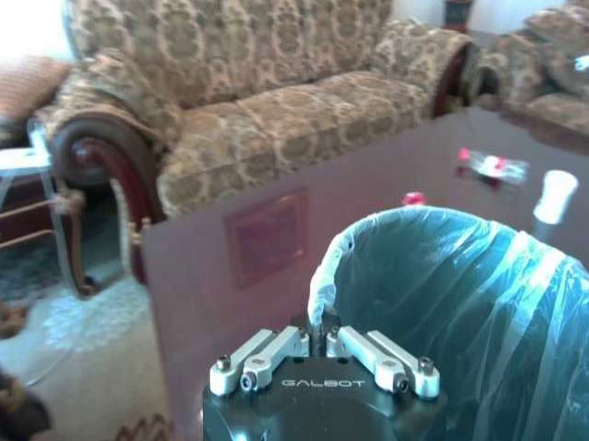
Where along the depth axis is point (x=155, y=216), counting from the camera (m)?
1.307
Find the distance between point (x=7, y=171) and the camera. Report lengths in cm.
114.9
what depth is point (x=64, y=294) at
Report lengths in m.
1.432
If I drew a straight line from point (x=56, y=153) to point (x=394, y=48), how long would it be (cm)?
196.7
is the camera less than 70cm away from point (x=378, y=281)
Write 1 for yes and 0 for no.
1
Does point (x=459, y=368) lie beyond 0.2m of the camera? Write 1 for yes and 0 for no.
1
